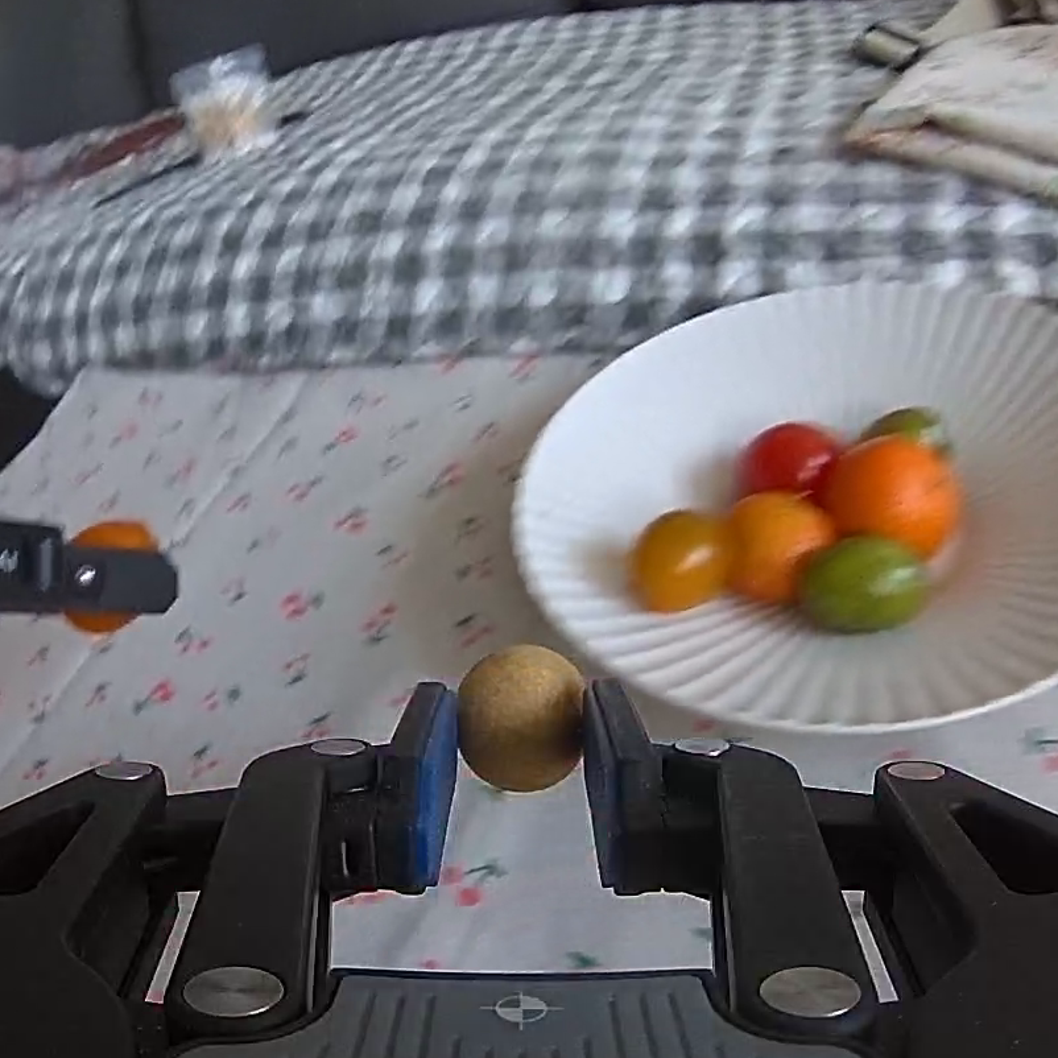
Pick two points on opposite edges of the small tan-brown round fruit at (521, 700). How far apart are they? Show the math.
Physical span ≈ 2.0 cm
Edges: (521, 645), (521, 792)
Span in the image = 792 - 645 = 147 px
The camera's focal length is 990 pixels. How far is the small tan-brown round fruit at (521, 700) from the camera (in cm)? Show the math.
Depth = focal length × physical span / span in the image = 990 × 2.0 / 147 = 13.5 cm
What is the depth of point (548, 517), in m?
0.317
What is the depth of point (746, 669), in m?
0.260
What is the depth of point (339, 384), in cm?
50.4
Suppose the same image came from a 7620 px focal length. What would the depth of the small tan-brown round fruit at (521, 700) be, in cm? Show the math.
Depth = focal length × physical span / span in the image = 7620 × 2.0 / 147 = 103.7 cm
